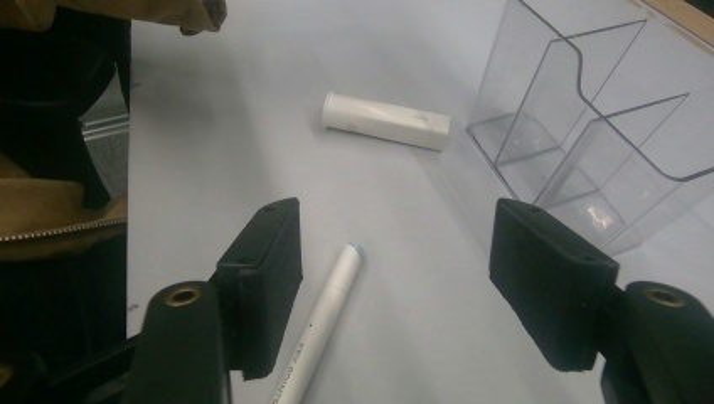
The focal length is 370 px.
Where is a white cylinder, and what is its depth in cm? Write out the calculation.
Pixel: (404, 125)
Opposite edges: (323, 109), (447, 134)
Apparent span = √((447 − 323)² + (134 − 109)²) = 126 px
Real span ≈ 8.7 cm
Depth = focal length × real span / apparent span = 370 × 8.7 / 126 = 25.5 cm
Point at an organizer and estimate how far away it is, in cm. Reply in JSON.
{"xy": [605, 160], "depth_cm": 16.6}
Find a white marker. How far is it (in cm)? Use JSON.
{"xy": [295, 377], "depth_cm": 16.9}
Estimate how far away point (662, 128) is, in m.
0.19
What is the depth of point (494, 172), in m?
0.25
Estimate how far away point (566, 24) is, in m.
0.37
